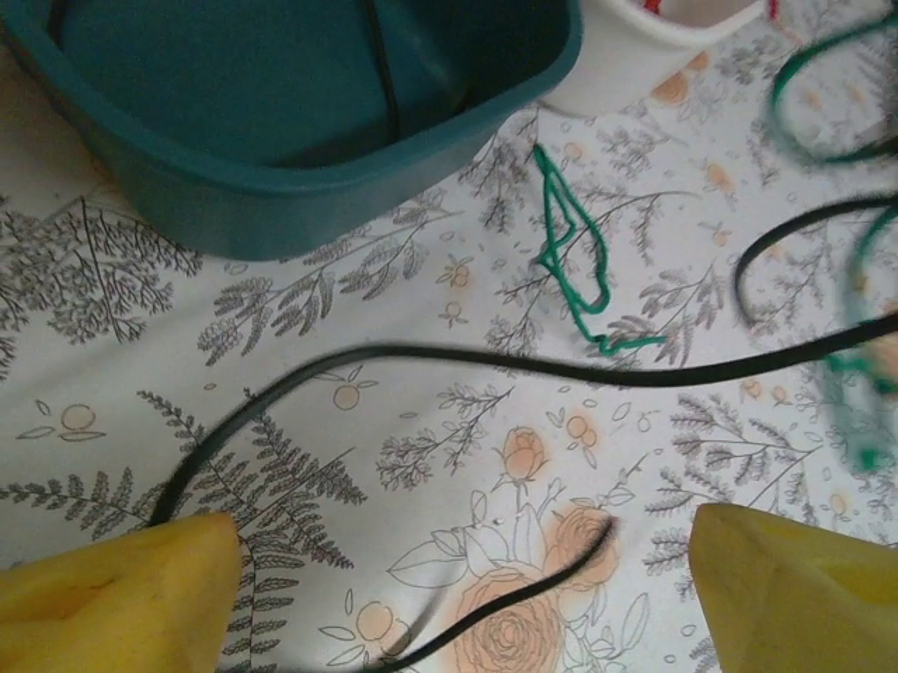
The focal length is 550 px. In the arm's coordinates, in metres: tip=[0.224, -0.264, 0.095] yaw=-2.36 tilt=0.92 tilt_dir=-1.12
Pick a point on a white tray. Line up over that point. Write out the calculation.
White tray: at (639, 62)
Where the gripper would land: (359, 552)
Gap right in the picture ≈ 0.091 m
Gap up in the picture ≈ 0.181 m
Picture right, in the arm's axes = (cos(yaw), sin(yaw)) = (cos(-2.36), sin(-2.36)) = (-0.710, -0.704)
Picture up, in the arm's axes = (-sin(yaw), cos(yaw)) = (0.704, -0.710)
Move = gap right * picture right + gap up * picture up = 0.091 * (-0.710, -0.704) + 0.181 * (0.704, -0.710) = (0.063, -0.193) m
Goal = tip + move = (0.224, -0.264) + (0.063, -0.193) = (0.287, -0.457) m
Distance to move = sqrt(0.063^2 + (-0.193)^2) = 0.203 m
Already lined up (within 0.02 m)? 0.203 >= 0.02, so no
